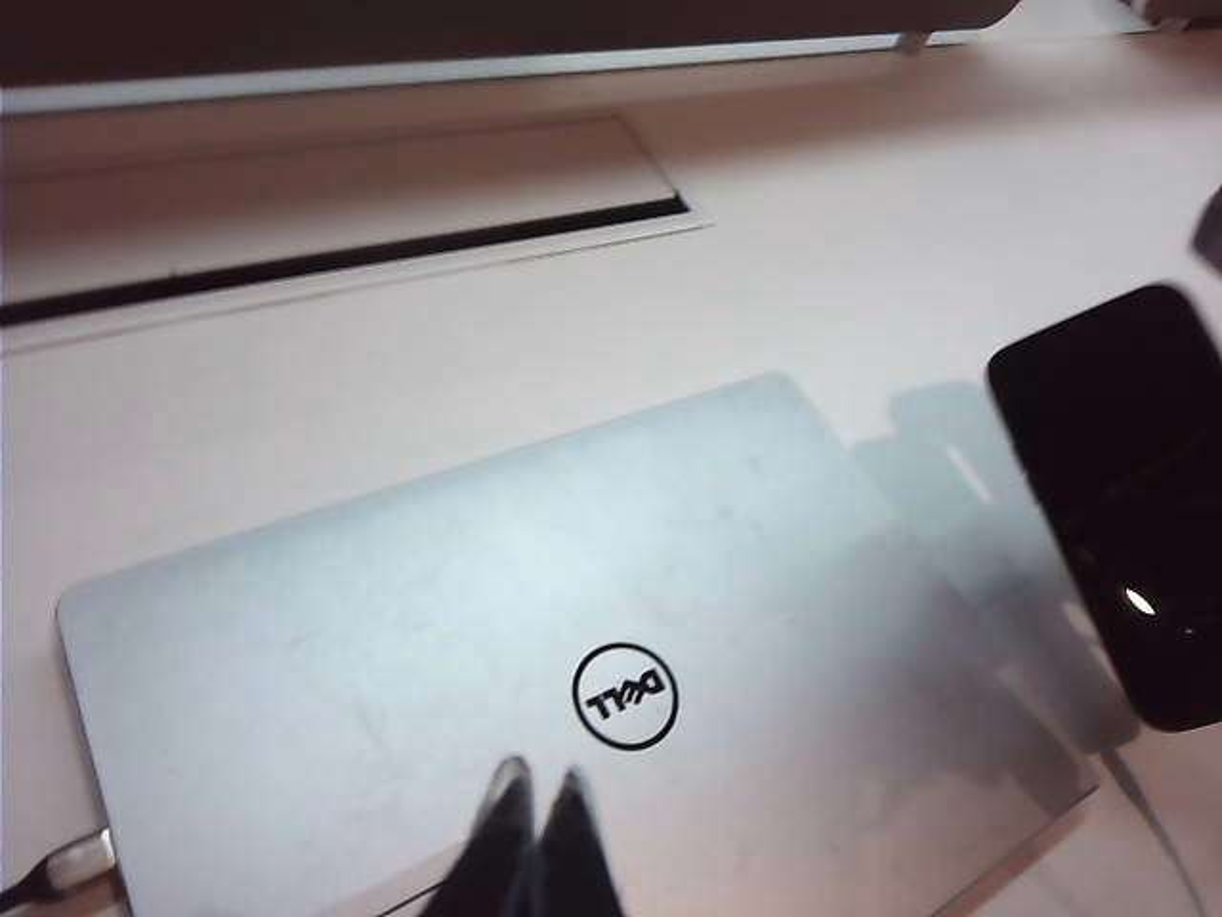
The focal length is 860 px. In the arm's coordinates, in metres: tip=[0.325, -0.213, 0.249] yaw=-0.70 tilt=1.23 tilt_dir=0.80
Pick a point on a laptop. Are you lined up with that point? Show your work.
Laptop: pixel (673, 600)
Spot straight below the gripper: below the image
Offset right in the image ≈ 0.066 m
Offset up in the image ≈ 0.151 m
Image right, in the arm's axes = (cos(yaw), sin(yaw)) = (cos(-0.70), sin(-0.70)) = (0.765, -0.644)
Image up, in the arm's axes = (-sin(yaw), cos(yaw)) = (0.644, 0.765)
Move = offset right × image right + offset up × image up = 0.066 × (0.765, -0.644) + 0.151 × (0.644, 0.765) = (0.148, 0.073) m
Target = tip + move = (0.325, -0.213) + (0.148, 0.073) = (0.473, -0.140) m
Distance to move = √(0.148² + 0.073²) = 0.165 m
Lined up (within 0.02 m)? 0.165 ≥ 0.02, so no
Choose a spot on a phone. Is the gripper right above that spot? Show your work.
Phone: pixel (1110, 396)
Spot straight below the gripper: below the image
Offset right in the image ≈ 0.219 m
Offset up in the image ≈ 0.210 m
Image right, in the arm's axes = (cos(yaw), sin(yaw)) = (cos(-0.70), sin(-0.70)) = (0.765, -0.644)
Image up, in the arm's axes = (-sin(yaw), cos(yaw)) = (0.644, 0.765)
Move = offset right × image right + offset up × image up = 0.219 × (0.765, -0.644) + 0.210 × (0.644, 0.765) = (0.303, 0.020) m
Target = tip + move = (0.325, -0.213) + (0.303, 0.020) = (0.628, -0.193) m
Distance to move = √(0.303² + 0.020²) = 0.304 m
Lined up (within 0.02 m)? 0.304 ≥ 0.02, so no
